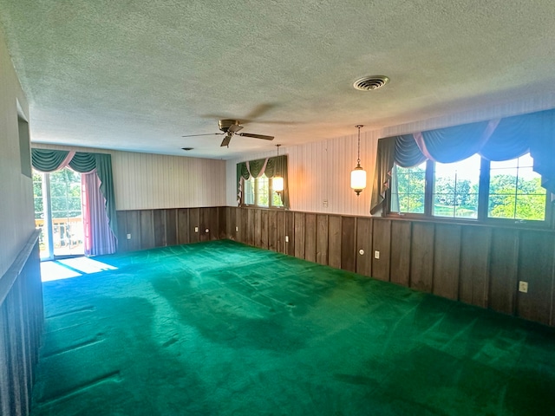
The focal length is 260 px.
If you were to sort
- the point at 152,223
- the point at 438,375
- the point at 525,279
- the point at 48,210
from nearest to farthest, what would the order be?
1. the point at 438,375
2. the point at 525,279
3. the point at 48,210
4. the point at 152,223

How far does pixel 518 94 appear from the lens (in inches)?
111

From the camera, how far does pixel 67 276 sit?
469cm

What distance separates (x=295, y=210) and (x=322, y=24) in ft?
15.1

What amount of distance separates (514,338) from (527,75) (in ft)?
8.32

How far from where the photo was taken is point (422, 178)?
4.00 m

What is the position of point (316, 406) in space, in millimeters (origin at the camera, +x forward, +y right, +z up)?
(1836, 274, -1377)

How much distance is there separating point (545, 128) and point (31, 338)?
211 inches

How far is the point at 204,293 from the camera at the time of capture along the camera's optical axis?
3857mm

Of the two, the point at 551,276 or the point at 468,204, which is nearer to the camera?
the point at 551,276

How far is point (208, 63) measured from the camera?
2.11 metres

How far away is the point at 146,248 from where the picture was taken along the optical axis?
22.9ft

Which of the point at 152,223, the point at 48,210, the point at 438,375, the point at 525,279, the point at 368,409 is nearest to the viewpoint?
the point at 368,409

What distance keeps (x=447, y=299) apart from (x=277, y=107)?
137 inches

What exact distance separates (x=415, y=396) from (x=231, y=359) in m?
1.48

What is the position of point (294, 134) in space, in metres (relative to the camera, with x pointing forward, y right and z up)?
(4.80, 0.31, 1.33)

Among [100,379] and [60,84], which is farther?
[60,84]

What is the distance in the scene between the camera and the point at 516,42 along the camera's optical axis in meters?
1.82

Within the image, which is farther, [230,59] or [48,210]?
[48,210]

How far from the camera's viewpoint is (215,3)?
56.1 inches

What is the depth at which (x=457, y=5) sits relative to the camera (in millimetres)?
1457

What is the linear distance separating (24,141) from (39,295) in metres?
1.66

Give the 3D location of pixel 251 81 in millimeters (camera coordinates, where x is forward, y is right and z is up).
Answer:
(2473, -239, 1181)
